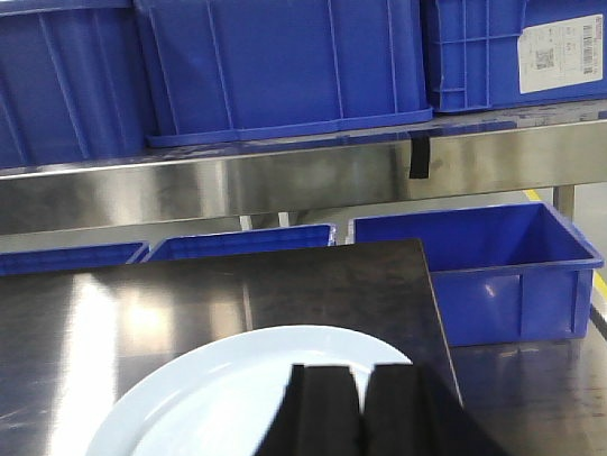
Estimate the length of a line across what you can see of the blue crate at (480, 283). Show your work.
Real size ≈ 27.3 cm
Opposite edges: (475, 207), (485, 343)
Size in the image = √((485 - 475)² + (343 - 207)²) = 136 px
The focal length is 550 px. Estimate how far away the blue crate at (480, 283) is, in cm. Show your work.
Depth = focal length · real size / size in the image = 550 · 27.3 / 136 = 110.4 cm
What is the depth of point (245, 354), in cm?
38.2
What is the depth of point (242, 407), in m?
0.35
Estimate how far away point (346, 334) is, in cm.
37.9
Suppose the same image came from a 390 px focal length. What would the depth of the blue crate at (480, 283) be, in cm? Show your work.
Depth = focal length · real size / size in the image = 390 · 27.3 / 136 = 78.3 cm
